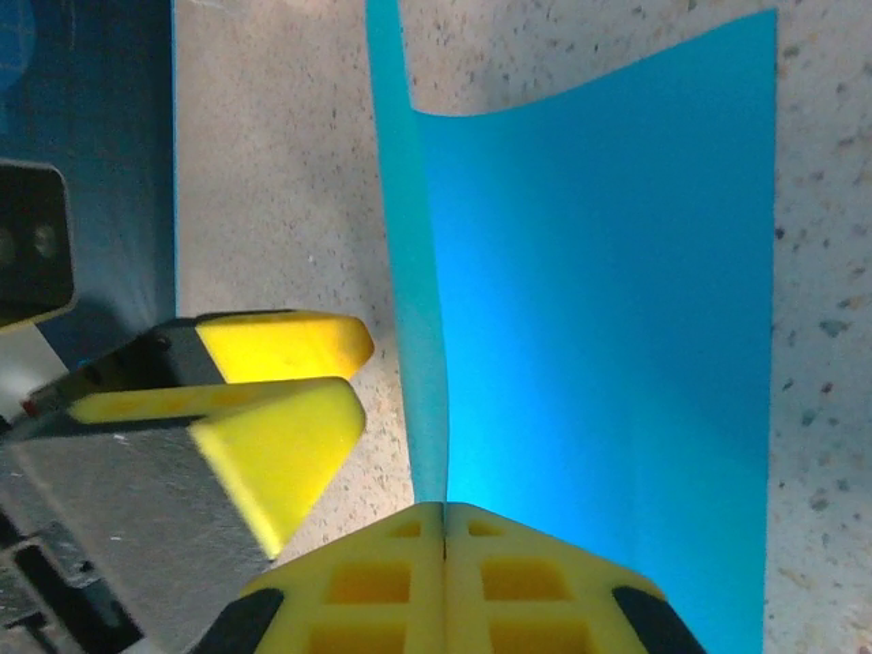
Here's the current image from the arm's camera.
To get the tool pointing straight at the blue sheet located at (597, 214), which way do I go and by how much?
3.9 cm to the right / 3.9 cm up.
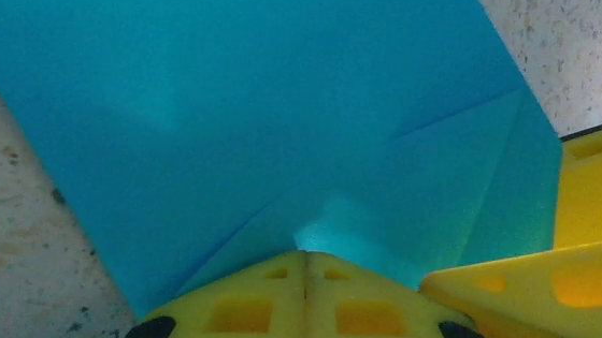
To get the tool pointing straight at the blue sheet located at (215, 45), which way do I go and by how much?
1.7 cm to the left / 5.0 cm up.
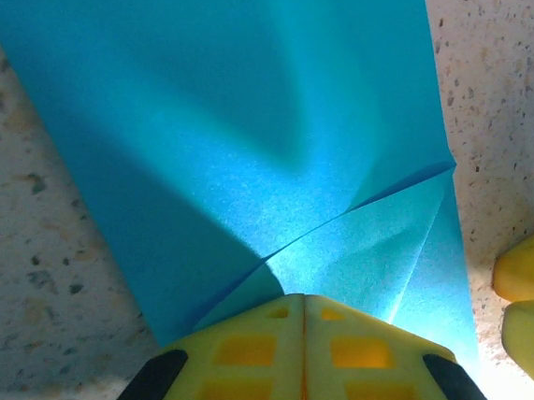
To get the tool pointing straight at the paper located at (239, 111), which way do I go and by how much?
1.5 cm to the left / 5.0 cm up.
